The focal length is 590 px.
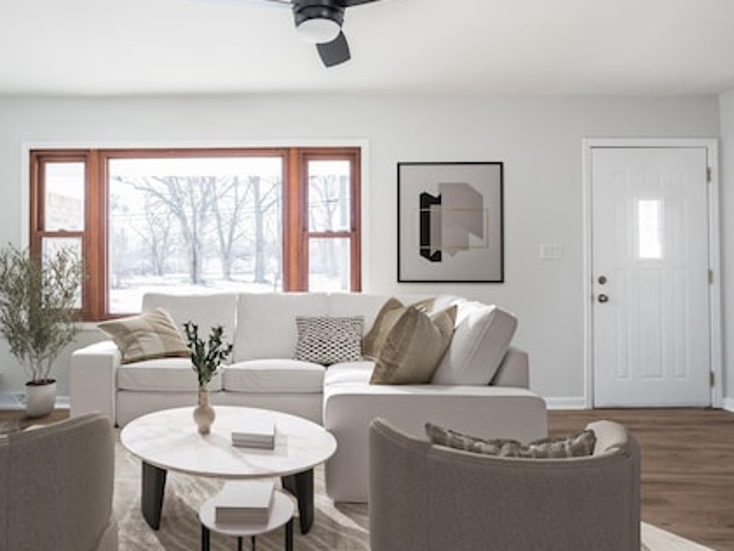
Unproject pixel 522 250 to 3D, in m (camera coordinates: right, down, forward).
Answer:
(1.22, -0.21, 4.82)

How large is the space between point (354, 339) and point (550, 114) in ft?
8.01

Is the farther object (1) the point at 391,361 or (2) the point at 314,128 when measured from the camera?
(2) the point at 314,128

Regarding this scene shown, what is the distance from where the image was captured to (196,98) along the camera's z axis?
4.64 m

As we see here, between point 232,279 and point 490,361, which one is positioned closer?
point 490,361

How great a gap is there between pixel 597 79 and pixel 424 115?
1.27 m

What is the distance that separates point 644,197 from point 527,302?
1.25m

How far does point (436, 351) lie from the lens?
116 inches

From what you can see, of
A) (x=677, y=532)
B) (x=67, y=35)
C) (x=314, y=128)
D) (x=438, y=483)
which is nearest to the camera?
(x=438, y=483)

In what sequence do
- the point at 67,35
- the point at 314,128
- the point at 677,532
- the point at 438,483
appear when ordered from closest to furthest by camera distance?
the point at 438,483 → the point at 677,532 → the point at 67,35 → the point at 314,128

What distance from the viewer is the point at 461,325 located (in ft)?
10.1

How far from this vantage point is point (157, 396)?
3660 millimetres

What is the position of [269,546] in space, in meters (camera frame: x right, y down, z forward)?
(-0.40, 1.08, 2.36)

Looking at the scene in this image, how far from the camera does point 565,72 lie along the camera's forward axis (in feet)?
13.9

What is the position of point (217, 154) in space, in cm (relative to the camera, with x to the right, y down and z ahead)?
(-124, -99, 471)

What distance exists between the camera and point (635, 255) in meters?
4.87

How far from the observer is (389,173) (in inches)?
187

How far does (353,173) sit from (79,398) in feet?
8.67

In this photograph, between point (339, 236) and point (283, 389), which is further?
point (339, 236)

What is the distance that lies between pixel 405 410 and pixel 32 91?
3836 millimetres

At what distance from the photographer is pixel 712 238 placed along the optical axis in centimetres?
490

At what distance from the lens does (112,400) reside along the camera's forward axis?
11.9ft

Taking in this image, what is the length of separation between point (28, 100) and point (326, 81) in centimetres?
247
